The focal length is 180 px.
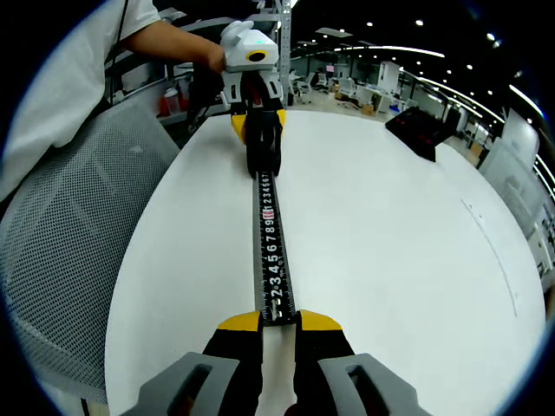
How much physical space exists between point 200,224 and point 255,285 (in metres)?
0.089

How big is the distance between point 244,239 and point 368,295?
0.124m

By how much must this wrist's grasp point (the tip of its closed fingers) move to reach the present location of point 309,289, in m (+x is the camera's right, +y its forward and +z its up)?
(0.019, 0.014, 0.005)

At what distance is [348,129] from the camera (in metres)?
0.427

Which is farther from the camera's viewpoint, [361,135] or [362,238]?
[361,135]

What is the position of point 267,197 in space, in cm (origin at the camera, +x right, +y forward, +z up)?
(-1.4, 20.6, 2.5)

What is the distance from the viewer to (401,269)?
5.82 inches

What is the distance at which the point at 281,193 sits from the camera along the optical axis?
225 mm

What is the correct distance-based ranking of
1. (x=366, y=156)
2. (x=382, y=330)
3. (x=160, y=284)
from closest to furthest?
(x=382, y=330)
(x=160, y=284)
(x=366, y=156)

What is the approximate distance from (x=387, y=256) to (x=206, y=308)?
0.563ft

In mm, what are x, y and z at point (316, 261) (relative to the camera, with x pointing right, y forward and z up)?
(32, 157, -37)

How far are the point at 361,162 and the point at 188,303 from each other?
327 millimetres

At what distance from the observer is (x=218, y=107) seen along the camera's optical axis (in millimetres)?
917

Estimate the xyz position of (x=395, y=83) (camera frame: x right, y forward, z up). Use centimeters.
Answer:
(348.6, 354.3, 409.2)

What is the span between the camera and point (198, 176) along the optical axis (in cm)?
25.4

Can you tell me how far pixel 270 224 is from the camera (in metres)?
0.181

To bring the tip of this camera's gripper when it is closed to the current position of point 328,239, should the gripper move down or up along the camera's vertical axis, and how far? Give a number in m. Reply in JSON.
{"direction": "up", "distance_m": 0.042}

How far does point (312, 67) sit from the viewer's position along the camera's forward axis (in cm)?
418.7

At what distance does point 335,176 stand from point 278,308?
0.205 meters

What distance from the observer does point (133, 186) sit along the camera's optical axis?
0.722ft

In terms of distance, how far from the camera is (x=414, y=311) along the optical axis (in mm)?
118

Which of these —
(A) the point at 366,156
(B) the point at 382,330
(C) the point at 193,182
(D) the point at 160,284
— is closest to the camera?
(B) the point at 382,330

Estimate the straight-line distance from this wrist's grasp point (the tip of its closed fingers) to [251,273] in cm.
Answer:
3.9

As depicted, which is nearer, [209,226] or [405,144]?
[209,226]

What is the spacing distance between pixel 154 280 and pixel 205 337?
74 millimetres

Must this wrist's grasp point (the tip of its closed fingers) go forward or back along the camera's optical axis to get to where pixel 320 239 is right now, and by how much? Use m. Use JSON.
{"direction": "forward", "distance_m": 0.049}

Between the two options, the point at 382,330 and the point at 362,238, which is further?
the point at 362,238
